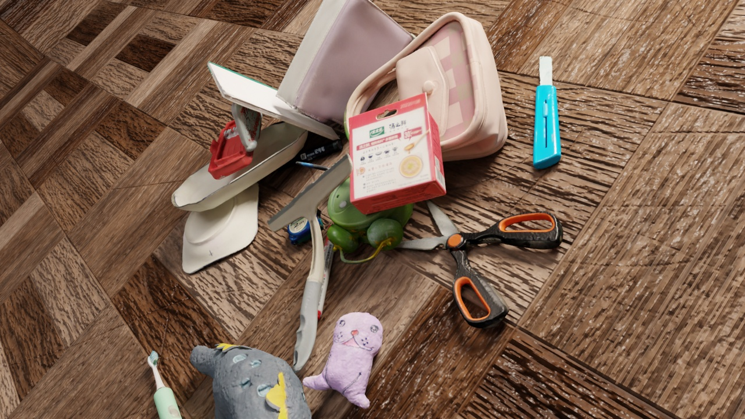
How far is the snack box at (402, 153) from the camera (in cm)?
67.5
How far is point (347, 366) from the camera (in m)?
0.611
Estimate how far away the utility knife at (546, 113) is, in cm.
72.0
